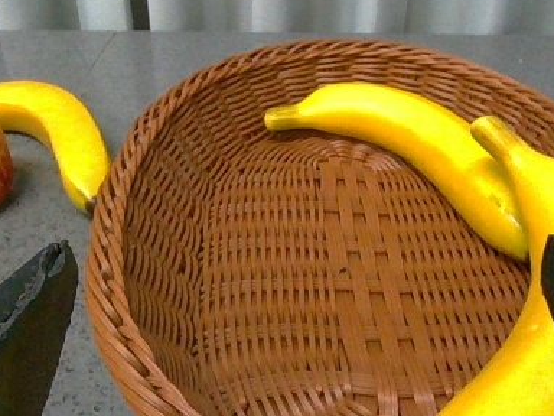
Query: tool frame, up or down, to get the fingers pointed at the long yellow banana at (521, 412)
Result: Down
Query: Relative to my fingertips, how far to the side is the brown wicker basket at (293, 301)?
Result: Right 1.5 cm
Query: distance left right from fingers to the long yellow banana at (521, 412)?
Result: Right 8.0 cm
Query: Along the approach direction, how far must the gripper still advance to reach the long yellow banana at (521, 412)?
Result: 3.6 cm
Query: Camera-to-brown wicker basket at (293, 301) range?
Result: 27.9 cm
